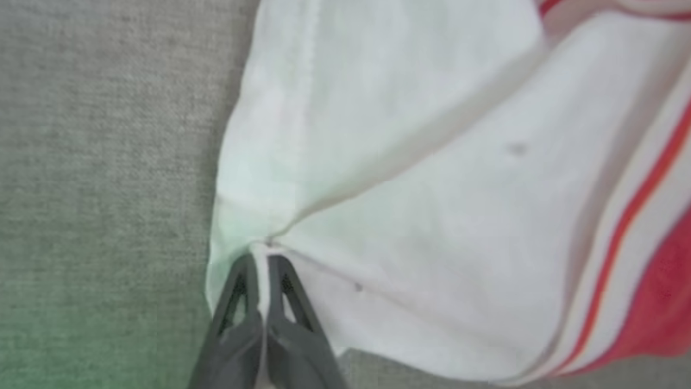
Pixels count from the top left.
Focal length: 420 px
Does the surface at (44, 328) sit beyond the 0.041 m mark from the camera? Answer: yes
